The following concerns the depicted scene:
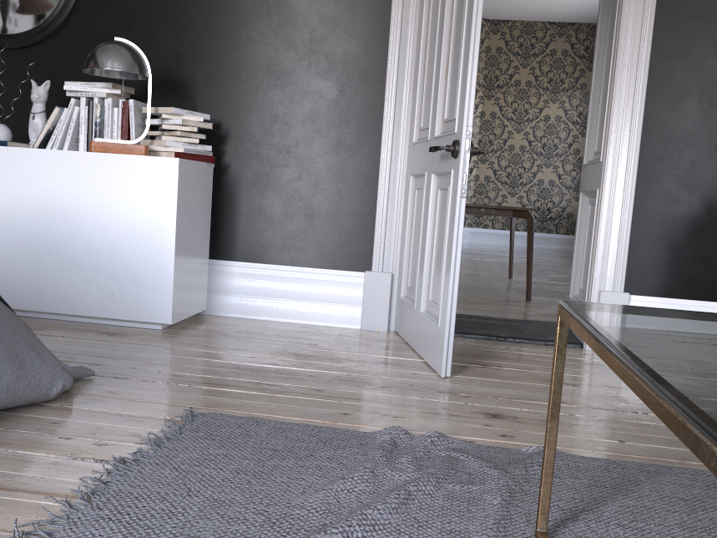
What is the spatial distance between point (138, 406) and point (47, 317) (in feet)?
5.44

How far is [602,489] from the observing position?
2056 mm

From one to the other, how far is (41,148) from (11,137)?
0.70 ft

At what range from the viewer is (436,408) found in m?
2.75

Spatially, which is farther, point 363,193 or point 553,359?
point 363,193

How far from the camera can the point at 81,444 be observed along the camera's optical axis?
210cm

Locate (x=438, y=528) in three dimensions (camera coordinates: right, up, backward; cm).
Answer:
(19, -61, -173)

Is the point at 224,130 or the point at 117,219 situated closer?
the point at 117,219

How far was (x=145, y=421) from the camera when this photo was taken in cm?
235

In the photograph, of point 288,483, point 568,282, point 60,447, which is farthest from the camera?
point 568,282

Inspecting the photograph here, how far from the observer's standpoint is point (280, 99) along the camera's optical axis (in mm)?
4231

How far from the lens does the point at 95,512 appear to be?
1671 millimetres

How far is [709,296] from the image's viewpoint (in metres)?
4.05

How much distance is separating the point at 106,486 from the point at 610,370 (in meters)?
2.60

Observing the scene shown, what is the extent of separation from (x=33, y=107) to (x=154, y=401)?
7.52 feet

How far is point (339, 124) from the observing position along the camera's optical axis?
166 inches

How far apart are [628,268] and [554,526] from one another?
2.59 metres

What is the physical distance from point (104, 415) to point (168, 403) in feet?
0.79

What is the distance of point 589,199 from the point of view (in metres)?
4.62

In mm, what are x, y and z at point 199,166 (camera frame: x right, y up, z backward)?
(-857, 549, -3965)

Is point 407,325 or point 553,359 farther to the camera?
point 407,325

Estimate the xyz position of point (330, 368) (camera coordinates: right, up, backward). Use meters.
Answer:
(-0.12, -0.44, -3.25)

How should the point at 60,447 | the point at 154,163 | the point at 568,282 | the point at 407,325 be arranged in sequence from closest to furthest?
the point at 60,447
the point at 154,163
the point at 407,325
the point at 568,282
